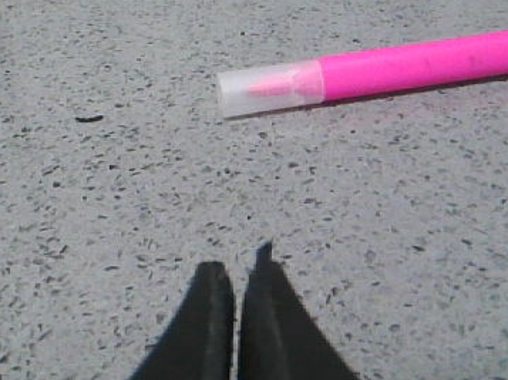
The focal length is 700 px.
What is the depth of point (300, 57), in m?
0.270
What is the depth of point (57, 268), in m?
0.184
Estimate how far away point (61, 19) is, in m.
0.304
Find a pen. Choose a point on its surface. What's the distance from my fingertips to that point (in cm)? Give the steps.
Where the fingertips would meet: at (236, 312), depth: about 11.6 cm
Pen: at (409, 69), depth: about 23.6 cm
Forward = object depth - fingertip depth = 23.6 - 11.6 = 12.0 cm
Right of the fingertips: about 5.8 cm
Down from the fingertips: about -4.8 cm
Straight-line distance = sqrt(forward^2 + right^2 + down^2) = sqrt(12.0^2 + 5.8^2 + (-4.8)^2) = 14.2 cm
